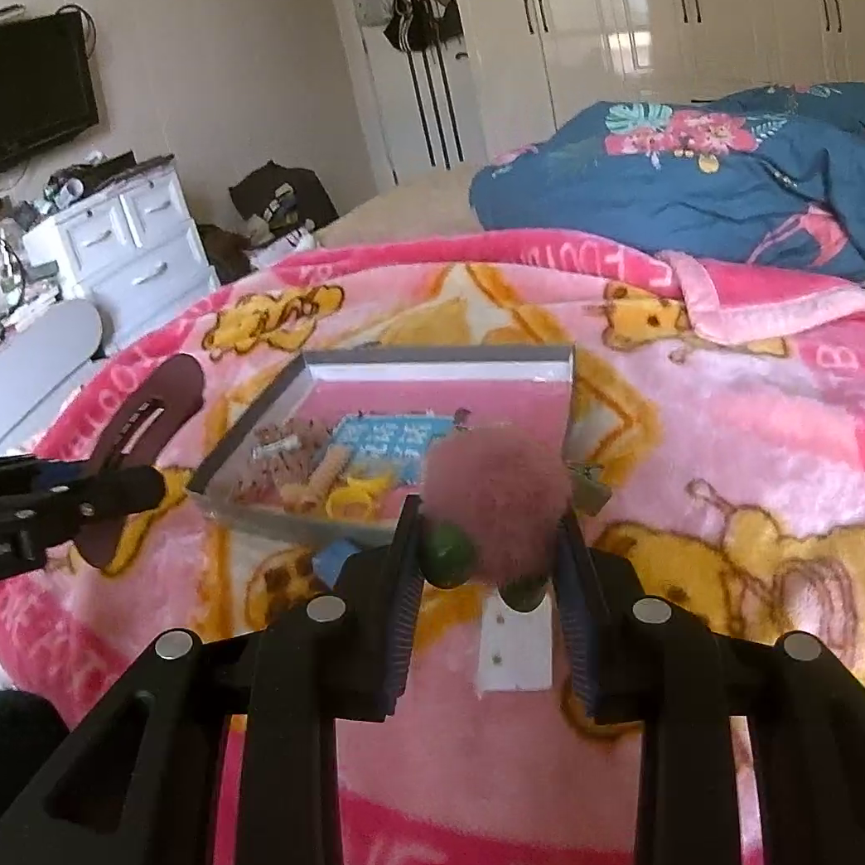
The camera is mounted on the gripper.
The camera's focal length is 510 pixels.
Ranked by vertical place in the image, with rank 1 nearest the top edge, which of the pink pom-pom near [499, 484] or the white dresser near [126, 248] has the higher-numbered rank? the pink pom-pom
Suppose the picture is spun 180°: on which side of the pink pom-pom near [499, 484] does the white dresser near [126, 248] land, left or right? right
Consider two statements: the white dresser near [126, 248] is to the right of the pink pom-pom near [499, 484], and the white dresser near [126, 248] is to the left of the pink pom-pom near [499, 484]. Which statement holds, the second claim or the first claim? the second claim
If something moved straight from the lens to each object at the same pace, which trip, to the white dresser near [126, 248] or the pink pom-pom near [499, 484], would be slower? the white dresser
